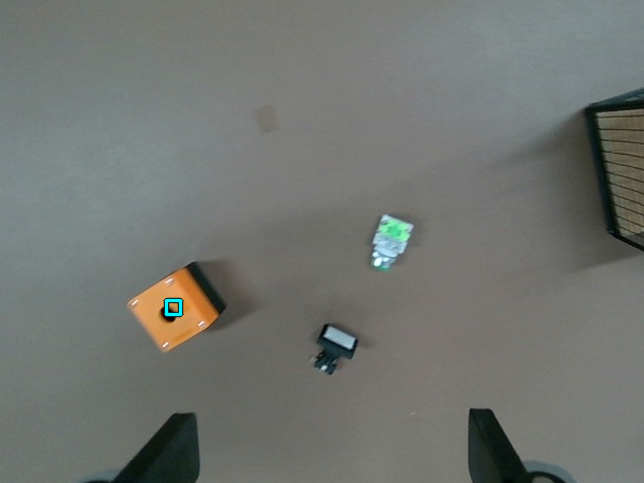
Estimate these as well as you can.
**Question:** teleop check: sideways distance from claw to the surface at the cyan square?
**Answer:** Left 22.0 centimetres.

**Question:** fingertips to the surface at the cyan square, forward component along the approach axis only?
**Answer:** 38.2 centimetres.

